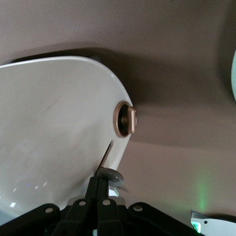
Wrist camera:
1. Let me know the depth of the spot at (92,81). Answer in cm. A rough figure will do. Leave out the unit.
18
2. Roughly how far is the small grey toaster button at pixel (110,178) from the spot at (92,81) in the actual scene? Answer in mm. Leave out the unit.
89
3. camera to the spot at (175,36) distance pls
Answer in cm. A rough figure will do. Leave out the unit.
16
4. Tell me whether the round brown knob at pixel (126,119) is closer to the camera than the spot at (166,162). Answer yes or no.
Yes.
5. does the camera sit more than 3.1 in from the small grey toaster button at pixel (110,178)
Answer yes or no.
Yes.
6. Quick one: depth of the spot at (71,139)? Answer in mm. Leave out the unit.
148
